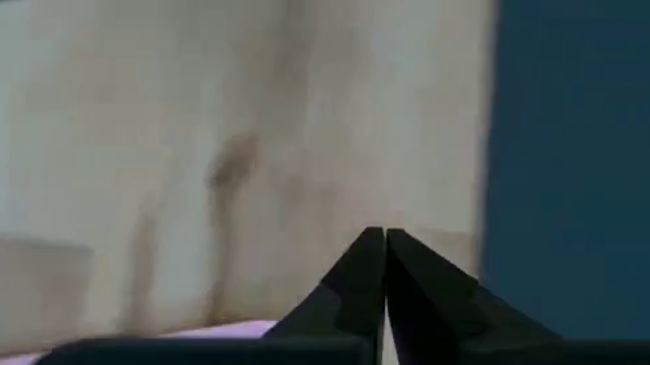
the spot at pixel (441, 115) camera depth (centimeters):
19.3
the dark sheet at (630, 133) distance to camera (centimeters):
19.0
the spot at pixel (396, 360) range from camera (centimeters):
18.5
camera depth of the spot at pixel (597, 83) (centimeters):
19.2
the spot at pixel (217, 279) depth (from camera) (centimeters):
18.8
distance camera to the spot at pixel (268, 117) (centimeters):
19.3
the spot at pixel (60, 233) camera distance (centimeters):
19.0
